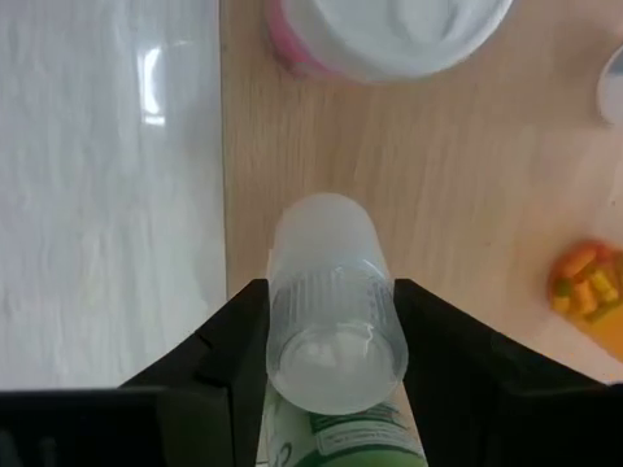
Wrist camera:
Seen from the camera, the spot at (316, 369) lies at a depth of 89 millimetres.
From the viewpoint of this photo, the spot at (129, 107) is 266 millimetres away.
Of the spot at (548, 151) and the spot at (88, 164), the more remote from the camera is the spot at (88, 164).
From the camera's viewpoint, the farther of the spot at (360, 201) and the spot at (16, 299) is the spot at (16, 299).
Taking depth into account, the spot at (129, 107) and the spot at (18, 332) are 183 millimetres apart.
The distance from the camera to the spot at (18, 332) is 298 millimetres.
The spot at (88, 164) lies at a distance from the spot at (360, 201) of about 204 millimetres.
